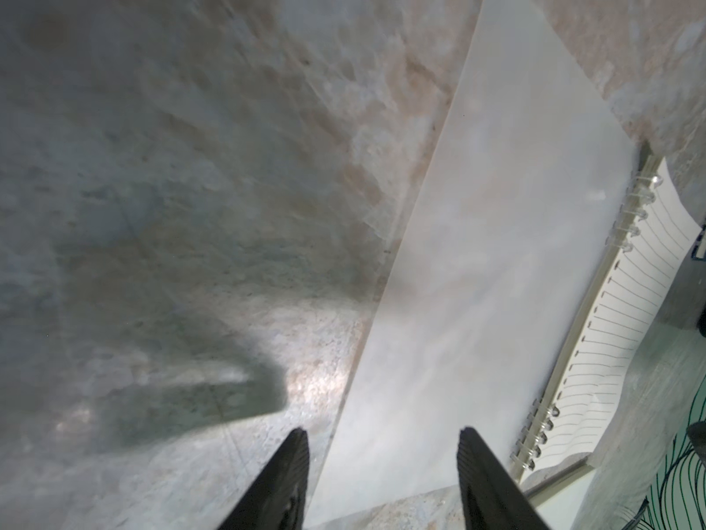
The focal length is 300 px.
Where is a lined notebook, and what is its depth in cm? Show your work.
Position in the image: (654, 230)
Edge pixels: (543, 468), (675, 189)
Apparent span = sqrt((675 - 543)^2 + (468 - 189)^2) = 309 px
Physical span: about 22.3 cm
Depth = focal length * physical span / apparent span = 300 * 22.3 / 309 = 21.7 cm
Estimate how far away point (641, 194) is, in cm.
19.2
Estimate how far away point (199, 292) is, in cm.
8.5
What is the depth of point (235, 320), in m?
0.092
